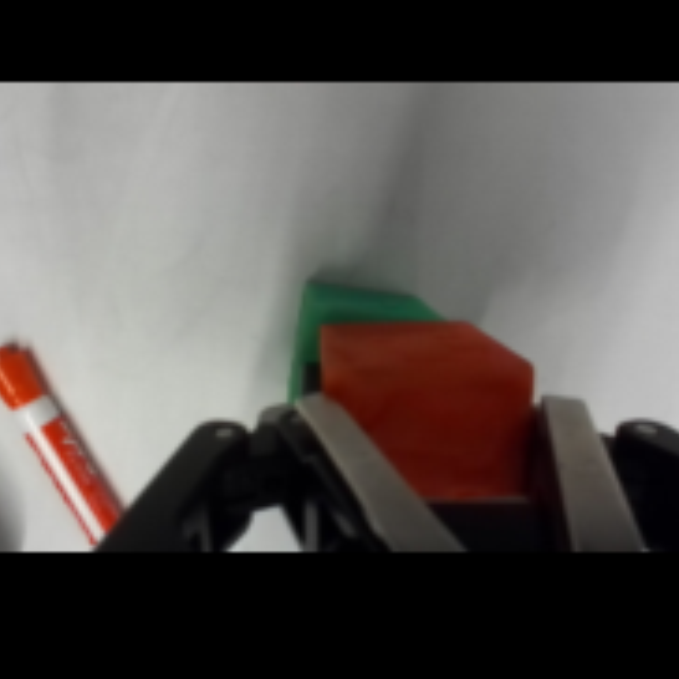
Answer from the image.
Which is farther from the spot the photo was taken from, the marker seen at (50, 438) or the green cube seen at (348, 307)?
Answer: Looks like the marker.
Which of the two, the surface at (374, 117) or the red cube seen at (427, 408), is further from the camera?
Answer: The surface at (374, 117) sits farther back.
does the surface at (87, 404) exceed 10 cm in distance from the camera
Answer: yes
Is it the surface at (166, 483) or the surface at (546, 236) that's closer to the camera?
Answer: That would be the surface at (166, 483).
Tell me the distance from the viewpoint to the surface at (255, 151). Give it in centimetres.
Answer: Around 19.4 cm.
